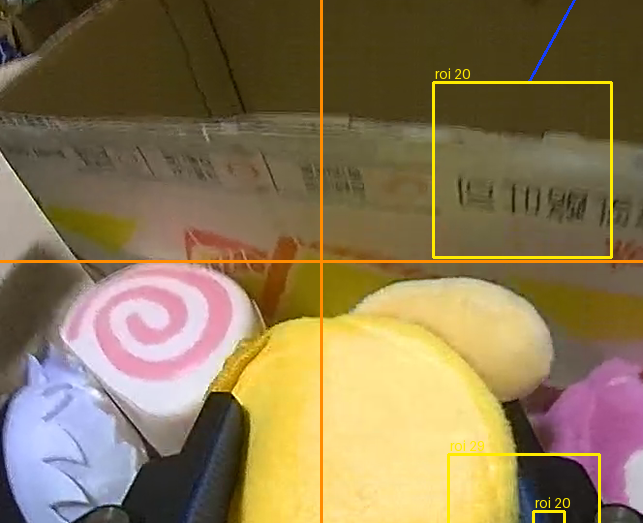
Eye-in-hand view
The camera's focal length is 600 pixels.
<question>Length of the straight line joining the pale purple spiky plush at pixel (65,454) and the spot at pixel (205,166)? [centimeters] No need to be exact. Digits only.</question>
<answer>10</answer>
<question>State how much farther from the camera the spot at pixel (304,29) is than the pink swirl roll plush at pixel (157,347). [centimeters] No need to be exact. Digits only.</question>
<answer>11</answer>
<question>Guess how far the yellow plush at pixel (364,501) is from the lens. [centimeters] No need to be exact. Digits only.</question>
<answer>9</answer>
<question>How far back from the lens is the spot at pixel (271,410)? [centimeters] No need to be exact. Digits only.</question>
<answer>11</answer>
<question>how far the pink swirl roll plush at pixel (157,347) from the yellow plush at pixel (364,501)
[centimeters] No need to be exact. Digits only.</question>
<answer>10</answer>
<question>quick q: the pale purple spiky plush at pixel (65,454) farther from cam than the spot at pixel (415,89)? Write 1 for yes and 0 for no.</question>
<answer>0</answer>
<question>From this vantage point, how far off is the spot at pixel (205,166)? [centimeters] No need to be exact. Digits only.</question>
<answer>15</answer>
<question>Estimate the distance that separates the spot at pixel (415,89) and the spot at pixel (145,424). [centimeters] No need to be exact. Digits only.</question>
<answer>20</answer>
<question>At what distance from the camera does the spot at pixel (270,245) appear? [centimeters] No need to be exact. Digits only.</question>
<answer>17</answer>
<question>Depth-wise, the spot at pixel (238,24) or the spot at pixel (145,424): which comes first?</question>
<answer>spot at pixel (145,424)</answer>
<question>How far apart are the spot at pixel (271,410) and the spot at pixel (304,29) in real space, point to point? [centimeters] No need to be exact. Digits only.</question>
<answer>22</answer>
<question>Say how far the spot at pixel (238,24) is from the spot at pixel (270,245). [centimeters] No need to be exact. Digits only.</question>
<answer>17</answer>
